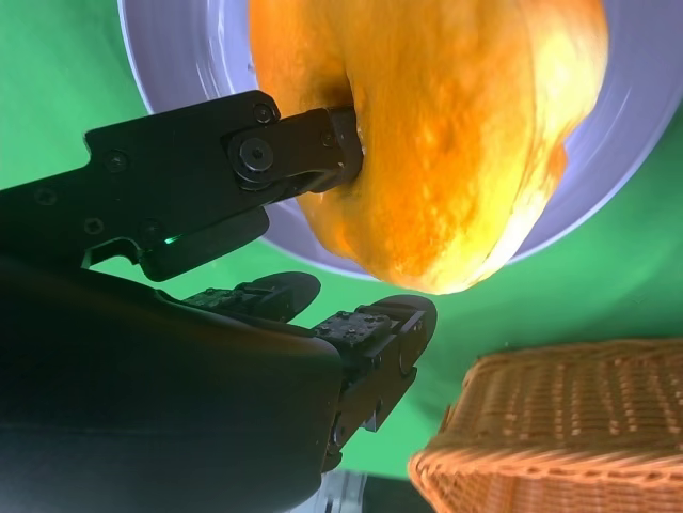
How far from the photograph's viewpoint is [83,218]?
6.4 cm

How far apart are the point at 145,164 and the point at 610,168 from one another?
0.536 feet

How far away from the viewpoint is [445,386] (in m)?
0.322

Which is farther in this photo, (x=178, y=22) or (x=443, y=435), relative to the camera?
(x=443, y=435)

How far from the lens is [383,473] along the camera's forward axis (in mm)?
479

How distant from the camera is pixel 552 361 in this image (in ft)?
0.835

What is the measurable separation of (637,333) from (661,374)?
27 millimetres

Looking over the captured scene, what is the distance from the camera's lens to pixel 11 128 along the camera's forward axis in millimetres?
227

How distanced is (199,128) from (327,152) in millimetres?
25

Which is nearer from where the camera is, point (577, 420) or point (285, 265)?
point (577, 420)

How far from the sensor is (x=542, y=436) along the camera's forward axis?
20.4cm

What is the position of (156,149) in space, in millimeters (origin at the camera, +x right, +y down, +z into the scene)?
(-32, -18, 70)

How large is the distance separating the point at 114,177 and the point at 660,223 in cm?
21.8

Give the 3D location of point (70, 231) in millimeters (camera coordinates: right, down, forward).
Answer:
(-43, -4, 64)

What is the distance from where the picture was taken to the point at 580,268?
0.215m

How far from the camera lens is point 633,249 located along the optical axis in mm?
200

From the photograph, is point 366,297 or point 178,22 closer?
point 178,22
